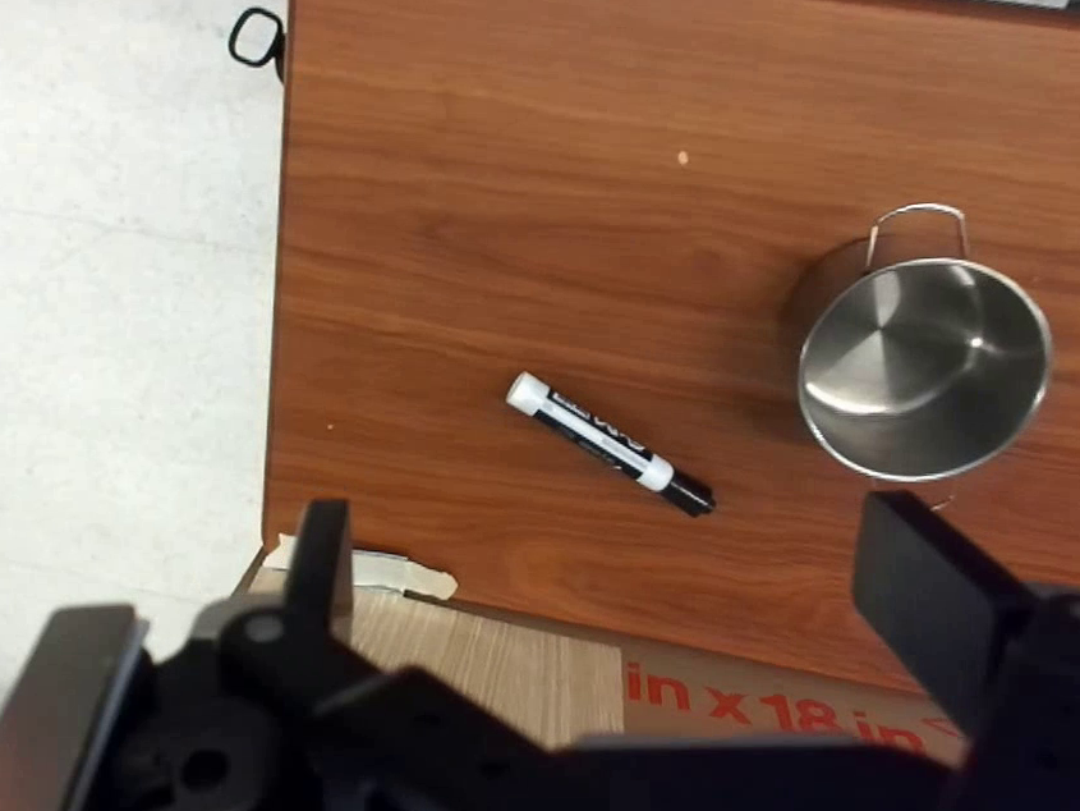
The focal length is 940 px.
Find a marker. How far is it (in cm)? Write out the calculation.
Location: (540, 402)
Edges: (513, 385), (713, 508)
Size in pixels = √((713 - 513)² + (508 - 385)²) = 235 px
Physical size ≈ 12.2 cm
Distance = focal length × physical size / size in pixels = 940 × 12.2 / 235 = 48.8 cm
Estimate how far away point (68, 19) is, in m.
1.240
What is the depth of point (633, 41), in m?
0.416
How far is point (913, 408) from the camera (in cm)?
44.4
